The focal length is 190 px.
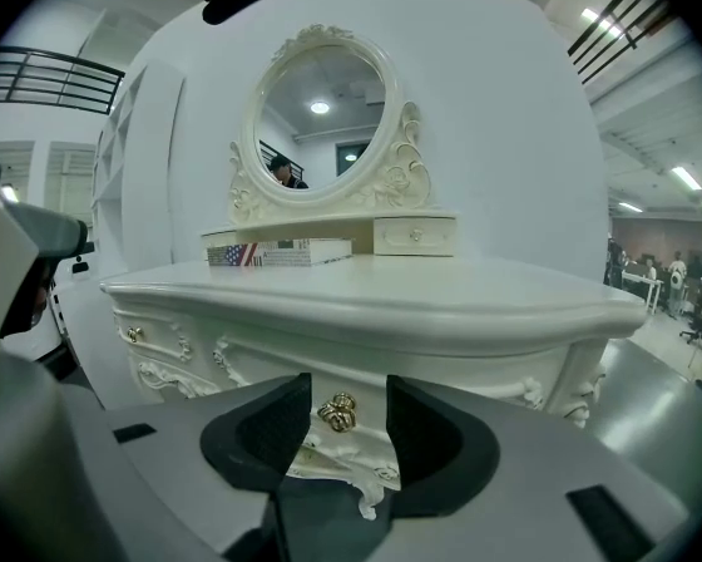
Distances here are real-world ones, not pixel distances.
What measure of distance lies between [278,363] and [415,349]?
0.11m

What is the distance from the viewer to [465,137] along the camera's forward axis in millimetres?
395

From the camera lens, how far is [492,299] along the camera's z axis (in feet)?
0.29

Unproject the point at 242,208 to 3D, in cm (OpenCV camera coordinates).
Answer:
(-36.1, -24.2, 55.8)

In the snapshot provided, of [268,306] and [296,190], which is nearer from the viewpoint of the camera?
[268,306]

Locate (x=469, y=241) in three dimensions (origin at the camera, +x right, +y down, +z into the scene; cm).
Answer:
(31.3, -10.6, 44.9)

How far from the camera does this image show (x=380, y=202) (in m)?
0.47

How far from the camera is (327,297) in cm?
10.9

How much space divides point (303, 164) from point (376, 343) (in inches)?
24.39

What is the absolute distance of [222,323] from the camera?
0.539ft

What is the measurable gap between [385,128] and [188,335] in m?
0.61

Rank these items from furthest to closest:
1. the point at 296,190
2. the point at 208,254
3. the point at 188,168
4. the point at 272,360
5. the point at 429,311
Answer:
1. the point at 188,168
2. the point at 296,190
3. the point at 208,254
4. the point at 272,360
5. the point at 429,311

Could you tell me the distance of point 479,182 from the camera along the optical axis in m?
0.41

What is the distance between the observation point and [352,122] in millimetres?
481

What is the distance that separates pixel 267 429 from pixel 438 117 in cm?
66.7

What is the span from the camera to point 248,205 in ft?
1.82

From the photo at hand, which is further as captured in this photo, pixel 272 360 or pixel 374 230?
pixel 374 230

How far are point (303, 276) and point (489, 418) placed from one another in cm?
16.0

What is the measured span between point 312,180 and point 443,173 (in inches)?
14.67

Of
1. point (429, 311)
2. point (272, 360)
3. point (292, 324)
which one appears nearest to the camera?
point (429, 311)

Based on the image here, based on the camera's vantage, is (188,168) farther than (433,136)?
Yes

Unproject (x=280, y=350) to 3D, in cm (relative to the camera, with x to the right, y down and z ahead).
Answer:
(-5.5, 5.4, 13.7)

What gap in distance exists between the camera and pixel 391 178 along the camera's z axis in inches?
17.74
